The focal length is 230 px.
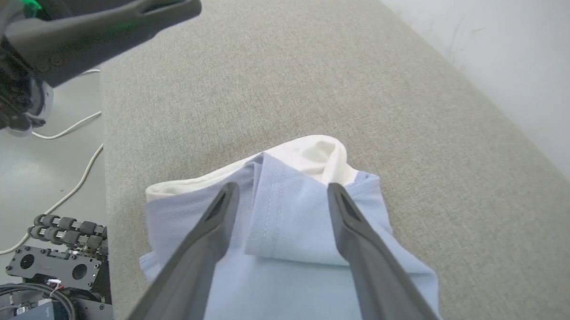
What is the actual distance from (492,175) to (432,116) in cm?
8.7

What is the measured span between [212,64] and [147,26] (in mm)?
209

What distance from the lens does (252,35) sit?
343 mm

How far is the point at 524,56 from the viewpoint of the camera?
34.9cm

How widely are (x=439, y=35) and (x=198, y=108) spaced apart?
0.508 metres

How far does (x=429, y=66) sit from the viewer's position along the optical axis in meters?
0.335

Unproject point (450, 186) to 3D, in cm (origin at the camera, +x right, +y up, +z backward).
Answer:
(15.9, -2.6, -22.3)

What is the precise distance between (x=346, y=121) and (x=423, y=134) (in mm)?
86

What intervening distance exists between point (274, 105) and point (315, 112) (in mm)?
47

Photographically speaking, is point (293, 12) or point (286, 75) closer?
point (286, 75)

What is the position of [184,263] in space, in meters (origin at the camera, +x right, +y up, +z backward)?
(-0.029, -0.030, -0.066)

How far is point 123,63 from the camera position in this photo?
1.063ft

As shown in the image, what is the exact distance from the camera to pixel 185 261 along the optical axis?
0.219 feet

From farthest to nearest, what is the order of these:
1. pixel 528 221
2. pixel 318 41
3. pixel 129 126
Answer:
pixel 318 41 > pixel 129 126 > pixel 528 221

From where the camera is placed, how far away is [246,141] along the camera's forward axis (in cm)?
24.3

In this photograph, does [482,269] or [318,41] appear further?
[318,41]

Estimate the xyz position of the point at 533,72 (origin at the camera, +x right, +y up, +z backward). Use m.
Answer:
(0.388, 0.137, -0.345)

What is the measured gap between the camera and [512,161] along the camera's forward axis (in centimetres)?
25.3

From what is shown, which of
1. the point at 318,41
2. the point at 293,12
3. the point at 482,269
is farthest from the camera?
the point at 293,12

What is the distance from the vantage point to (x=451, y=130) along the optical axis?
0.265 m

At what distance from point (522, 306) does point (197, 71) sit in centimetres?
40.0

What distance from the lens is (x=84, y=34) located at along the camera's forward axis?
9.9 centimetres

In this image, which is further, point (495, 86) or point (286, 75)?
point (495, 86)
